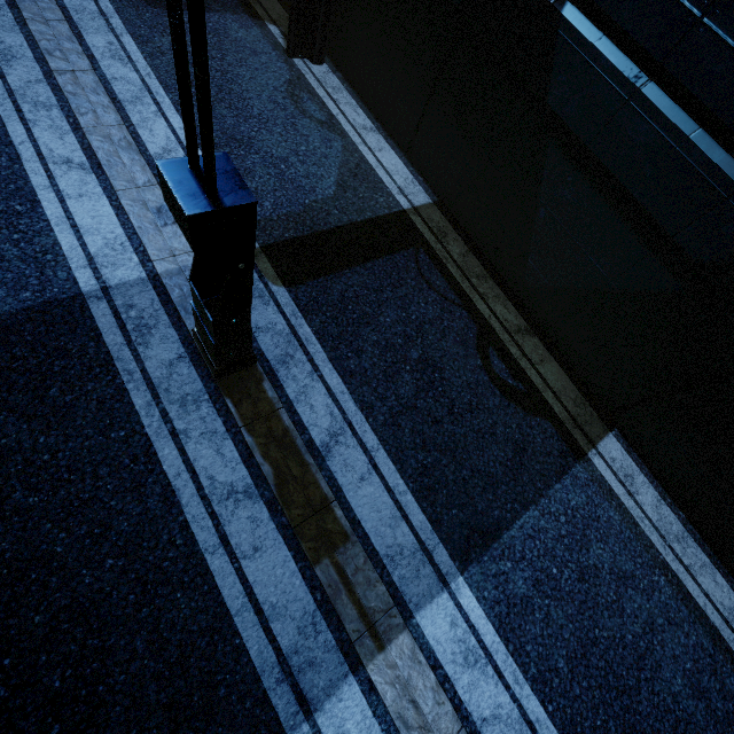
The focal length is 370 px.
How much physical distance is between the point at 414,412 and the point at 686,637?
4578mm

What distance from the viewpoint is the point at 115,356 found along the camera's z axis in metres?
4.14

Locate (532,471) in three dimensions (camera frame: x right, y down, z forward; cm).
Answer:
(232, 147, 514)

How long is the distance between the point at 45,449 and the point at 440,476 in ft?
14.1

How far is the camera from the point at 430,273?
6.15 metres

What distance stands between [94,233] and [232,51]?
504cm

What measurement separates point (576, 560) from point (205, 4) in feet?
38.8

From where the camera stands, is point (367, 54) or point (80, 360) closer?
point (80, 360)

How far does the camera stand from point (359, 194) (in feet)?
21.1

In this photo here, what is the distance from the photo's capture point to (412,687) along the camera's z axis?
12.0 feet

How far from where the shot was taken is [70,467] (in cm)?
359

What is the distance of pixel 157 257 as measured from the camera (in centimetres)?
477

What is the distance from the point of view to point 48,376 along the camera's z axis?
3859mm

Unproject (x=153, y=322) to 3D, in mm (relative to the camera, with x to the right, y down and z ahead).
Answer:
(-2579, -532, 4426)

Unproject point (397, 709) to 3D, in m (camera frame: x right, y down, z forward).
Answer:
(0.29, 3.31, 3.55)

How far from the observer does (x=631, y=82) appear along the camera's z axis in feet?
13.1

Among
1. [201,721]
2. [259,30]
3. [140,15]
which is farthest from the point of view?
[259,30]

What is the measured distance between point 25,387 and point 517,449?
5.91 m

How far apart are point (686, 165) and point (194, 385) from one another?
5922 mm

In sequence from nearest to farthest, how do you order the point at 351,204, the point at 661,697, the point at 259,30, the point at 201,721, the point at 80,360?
the point at 201,721 < the point at 80,360 < the point at 661,697 < the point at 351,204 < the point at 259,30

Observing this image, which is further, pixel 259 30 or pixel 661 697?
pixel 259 30

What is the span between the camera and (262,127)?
6398 mm

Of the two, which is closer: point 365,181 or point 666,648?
point 666,648
